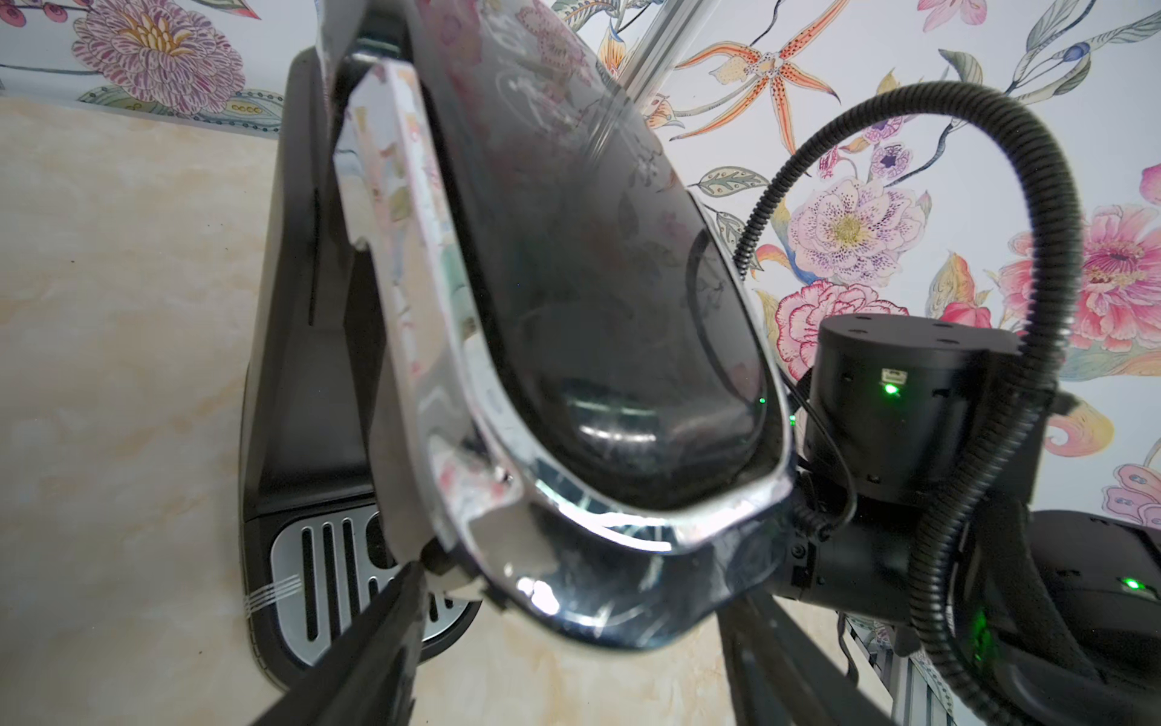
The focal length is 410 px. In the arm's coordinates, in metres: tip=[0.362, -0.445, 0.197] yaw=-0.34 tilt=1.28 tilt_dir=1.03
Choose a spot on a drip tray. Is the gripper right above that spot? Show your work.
Drip tray: pixel (332, 563)
Going straight down, the gripper lands at: (373, 678)
Error right in the picture ≈ -0.038 m
Error up in the picture ≈ 0.039 m
Picture right, in the arm's axes = (cos(yaw), sin(yaw)) = (cos(-0.34), sin(-0.34)) = (0.943, -0.333)
Picture up, in the arm's axes = (-sin(yaw), cos(yaw)) = (0.333, 0.943)
Move = error right × picture right + error up × picture up = -0.038 × (0.943, -0.333) + 0.039 × (0.333, 0.943) = (-0.023, 0.049) m
New position = tip + move = (0.362, -0.445) + (-0.023, 0.049) = (0.339, -0.396) m
Distance to move = √((-0.023)² + 0.049²) = 0.054 m
Lined up (within 0.02 m)? 0.054 ≥ 0.02, so no
